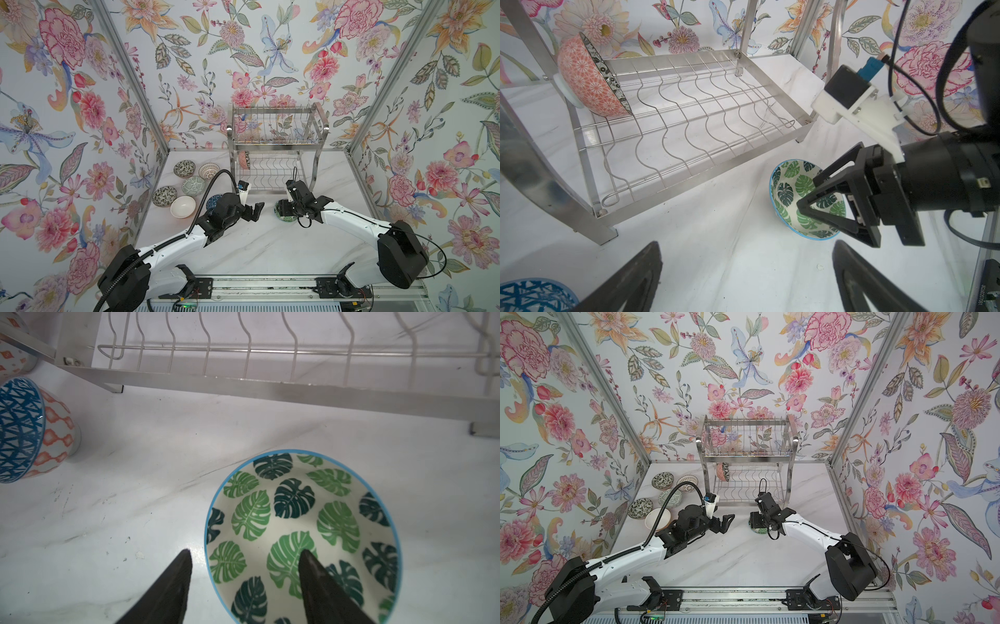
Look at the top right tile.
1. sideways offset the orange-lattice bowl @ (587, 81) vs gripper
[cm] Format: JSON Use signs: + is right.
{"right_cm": -20.3}
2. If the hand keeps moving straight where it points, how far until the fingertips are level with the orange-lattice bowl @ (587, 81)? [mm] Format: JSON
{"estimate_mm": 179}
